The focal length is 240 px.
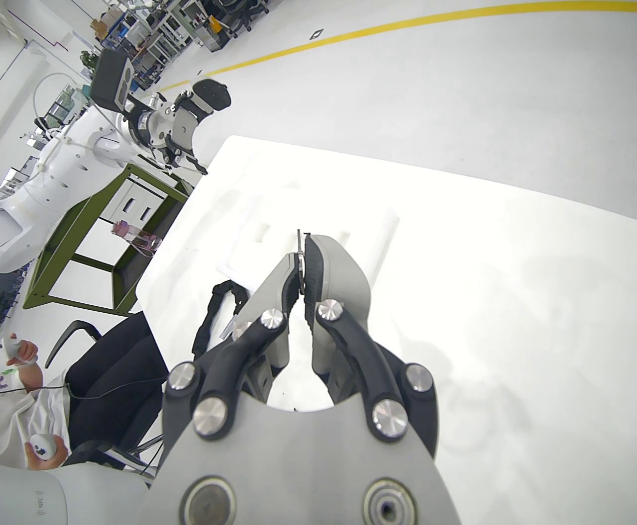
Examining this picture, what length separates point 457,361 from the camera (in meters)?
0.259

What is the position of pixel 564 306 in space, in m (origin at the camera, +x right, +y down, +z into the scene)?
(0.262, 0.053, 0.222)

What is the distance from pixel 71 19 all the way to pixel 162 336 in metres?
7.329

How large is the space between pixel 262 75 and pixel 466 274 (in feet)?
9.077

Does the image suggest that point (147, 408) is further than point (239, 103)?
No

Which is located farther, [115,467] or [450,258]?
[115,467]

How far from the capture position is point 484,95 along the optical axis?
3.280ft

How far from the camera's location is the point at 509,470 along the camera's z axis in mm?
202

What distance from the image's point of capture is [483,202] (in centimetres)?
29.5

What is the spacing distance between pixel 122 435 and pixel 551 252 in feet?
3.654

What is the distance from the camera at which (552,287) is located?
232 mm

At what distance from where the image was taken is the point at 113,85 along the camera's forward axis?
0.884ft

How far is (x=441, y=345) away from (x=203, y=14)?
5.135 metres

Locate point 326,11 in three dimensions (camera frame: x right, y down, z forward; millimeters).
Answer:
(169, -2330, 2121)

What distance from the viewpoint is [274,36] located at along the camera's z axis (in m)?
2.506

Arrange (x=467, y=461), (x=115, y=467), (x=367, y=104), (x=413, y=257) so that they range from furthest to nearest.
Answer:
(x=367, y=104), (x=115, y=467), (x=413, y=257), (x=467, y=461)

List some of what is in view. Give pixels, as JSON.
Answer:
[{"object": "thin metal key", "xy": [299, 244]}]

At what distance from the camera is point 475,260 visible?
0.924 ft
